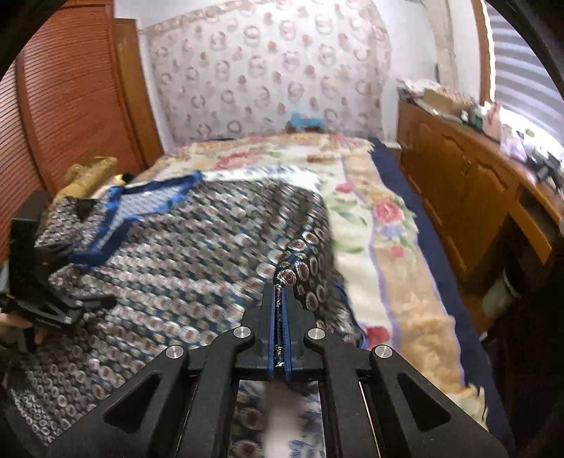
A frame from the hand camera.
Seen from the camera, the point at 318,131 lies further off than the point at 228,186 by about 132 cm.
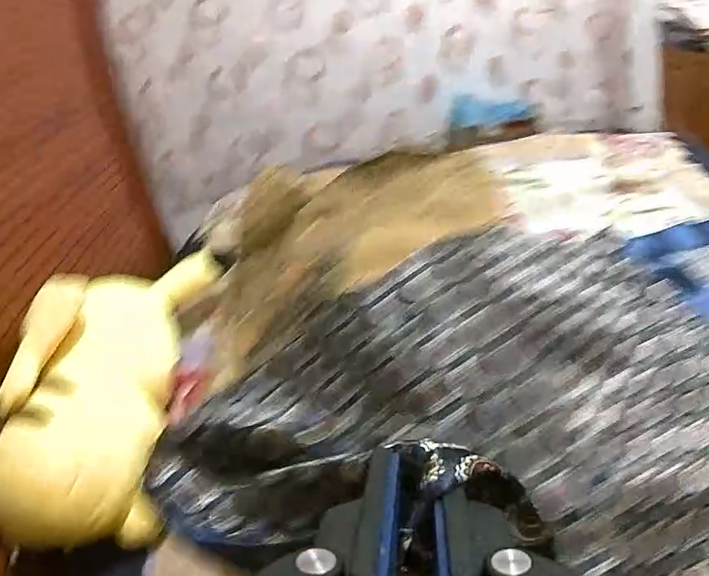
Seen from the camera, the point at 504,70 lies further off than the point at 389,431 by about 167 cm.
